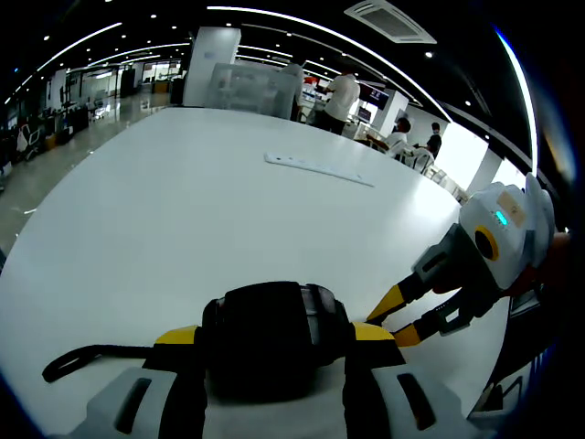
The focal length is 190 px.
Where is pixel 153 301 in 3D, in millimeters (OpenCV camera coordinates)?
(-109, 59, 130)

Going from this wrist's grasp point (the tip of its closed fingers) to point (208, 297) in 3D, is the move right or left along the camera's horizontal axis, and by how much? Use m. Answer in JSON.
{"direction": "left", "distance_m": 0.065}

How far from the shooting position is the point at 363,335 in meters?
0.083

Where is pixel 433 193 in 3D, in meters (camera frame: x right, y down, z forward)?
(0.627, -0.156, 0.615)

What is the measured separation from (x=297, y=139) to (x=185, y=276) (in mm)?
497

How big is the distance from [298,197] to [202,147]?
22.4 cm

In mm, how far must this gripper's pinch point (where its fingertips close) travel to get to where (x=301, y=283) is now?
68

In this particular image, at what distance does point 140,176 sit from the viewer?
0.238 m

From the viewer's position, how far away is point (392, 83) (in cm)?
350.1

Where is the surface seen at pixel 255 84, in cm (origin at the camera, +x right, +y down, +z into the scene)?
(-14.5, -78.6, 82.0)

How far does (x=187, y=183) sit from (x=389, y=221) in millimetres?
338

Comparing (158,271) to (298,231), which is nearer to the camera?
(158,271)

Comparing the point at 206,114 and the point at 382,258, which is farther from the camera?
the point at 206,114

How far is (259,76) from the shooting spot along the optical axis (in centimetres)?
79.6

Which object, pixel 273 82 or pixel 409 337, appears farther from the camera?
pixel 273 82

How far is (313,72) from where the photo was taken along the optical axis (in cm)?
394.6

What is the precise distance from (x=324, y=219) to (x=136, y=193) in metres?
0.269

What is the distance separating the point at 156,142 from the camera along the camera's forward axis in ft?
1.090

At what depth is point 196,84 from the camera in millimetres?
3414

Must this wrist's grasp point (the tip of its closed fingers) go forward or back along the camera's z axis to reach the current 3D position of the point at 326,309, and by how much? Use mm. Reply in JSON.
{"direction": "back", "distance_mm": 35}

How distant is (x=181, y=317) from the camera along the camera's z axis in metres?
0.129

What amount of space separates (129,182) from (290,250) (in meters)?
0.261

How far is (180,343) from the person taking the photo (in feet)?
0.240

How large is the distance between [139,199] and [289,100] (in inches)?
38.96

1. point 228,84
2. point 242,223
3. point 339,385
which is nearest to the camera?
point 339,385

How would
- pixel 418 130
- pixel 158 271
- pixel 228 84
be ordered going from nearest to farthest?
pixel 158 271
pixel 228 84
pixel 418 130

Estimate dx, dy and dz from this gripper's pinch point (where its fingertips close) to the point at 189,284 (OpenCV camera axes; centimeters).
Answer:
(-8.4, -1.2, 3.6)
